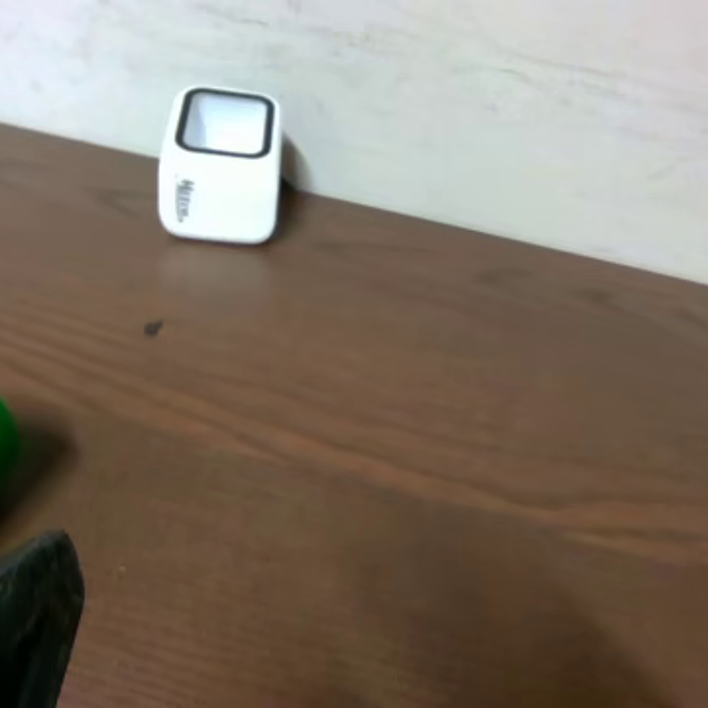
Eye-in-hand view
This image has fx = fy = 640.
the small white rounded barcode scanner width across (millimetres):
86
